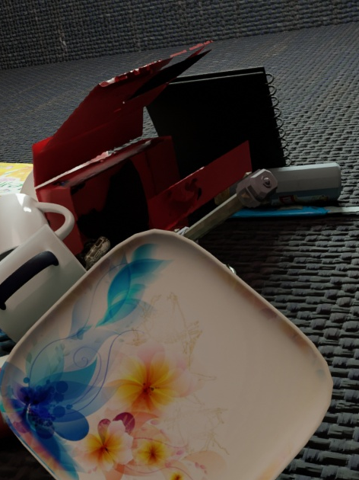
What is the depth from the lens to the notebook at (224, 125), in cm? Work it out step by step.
Opposite edges: (154, 129), (278, 113)
True span across the line of sight ~ 17.1 cm
Span in the image = sqrt((278 - 154)**2 + (129 - 113)**2) = 125 px
Focal length ~ 700 px
Distance from the camera = focal length * true span / span in the image = 700 * 17.1 / 125 = 95.8 cm
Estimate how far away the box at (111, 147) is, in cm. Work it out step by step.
Opposite edges: (65, 240), (251, 167)
True span across the line of sight ~ 23.7 cm
Span in the image = sqrt((251 - 65)**2 + (240 - 167)**2) = 200 px
Distance from the camera = focal length * true span / span in the image = 700 * 23.7 / 200 = 83.0 cm
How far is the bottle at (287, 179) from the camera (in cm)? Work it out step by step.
Opposite edges: (214, 198), (342, 189)
True span across the line of sight ~ 17.2 cm
Span in the image = sqrt((342 - 214)**2 + (198 - 189)**2) = 128 px
Distance from the camera = focal length * true span / span in the image = 700 * 17.2 / 128 = 94.1 cm
